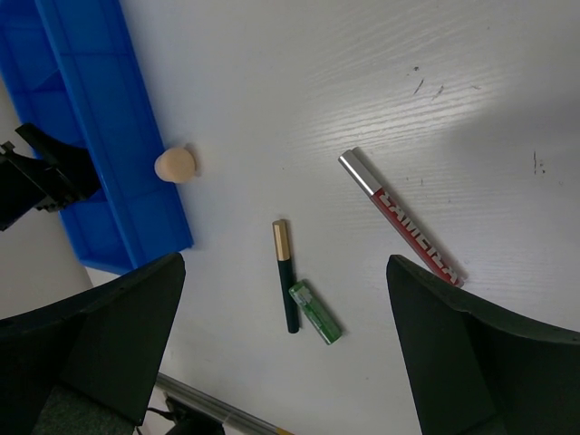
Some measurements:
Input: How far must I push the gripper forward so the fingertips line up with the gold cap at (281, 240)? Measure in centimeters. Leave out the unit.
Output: 12.7
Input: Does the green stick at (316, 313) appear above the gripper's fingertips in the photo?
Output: nope
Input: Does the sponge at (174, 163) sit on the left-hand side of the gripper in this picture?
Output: yep
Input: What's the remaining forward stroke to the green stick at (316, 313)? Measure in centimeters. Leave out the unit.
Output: 7.2
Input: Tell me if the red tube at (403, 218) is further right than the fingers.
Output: yep
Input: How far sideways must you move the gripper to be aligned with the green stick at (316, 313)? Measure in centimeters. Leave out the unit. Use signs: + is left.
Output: -2.4
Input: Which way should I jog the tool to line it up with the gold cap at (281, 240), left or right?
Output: left
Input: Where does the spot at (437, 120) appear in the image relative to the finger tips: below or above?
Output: above
